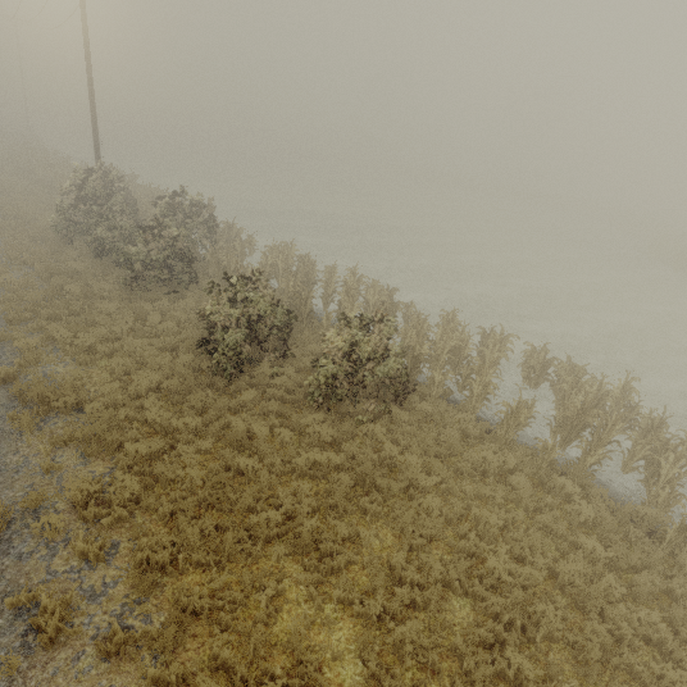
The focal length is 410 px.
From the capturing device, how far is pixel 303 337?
1407cm

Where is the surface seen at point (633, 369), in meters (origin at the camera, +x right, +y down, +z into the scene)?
(12.16, 1.12, 17.42)

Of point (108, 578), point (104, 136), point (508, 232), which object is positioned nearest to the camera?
point (108, 578)

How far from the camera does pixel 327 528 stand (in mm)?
7928

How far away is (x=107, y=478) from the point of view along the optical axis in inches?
326

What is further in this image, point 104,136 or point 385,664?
point 104,136

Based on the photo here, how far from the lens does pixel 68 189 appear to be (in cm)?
1944

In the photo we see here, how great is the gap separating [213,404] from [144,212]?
17066 millimetres

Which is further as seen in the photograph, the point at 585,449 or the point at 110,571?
the point at 585,449

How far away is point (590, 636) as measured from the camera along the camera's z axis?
651cm

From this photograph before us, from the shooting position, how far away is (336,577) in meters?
7.03

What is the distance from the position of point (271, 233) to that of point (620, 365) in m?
21.6

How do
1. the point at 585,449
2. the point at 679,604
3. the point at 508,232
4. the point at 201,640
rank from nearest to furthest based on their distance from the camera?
the point at 201,640 → the point at 679,604 → the point at 585,449 → the point at 508,232

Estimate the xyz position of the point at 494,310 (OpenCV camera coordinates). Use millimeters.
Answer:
(7702, -1659, 21236)

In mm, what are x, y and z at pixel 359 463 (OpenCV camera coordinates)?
(365, 2795, 9487)

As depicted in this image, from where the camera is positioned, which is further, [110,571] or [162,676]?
[110,571]

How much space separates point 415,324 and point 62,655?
12.4 metres

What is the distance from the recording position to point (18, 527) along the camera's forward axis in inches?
278

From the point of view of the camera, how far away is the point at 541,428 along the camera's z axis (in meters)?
12.5

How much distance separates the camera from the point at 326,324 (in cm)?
1489
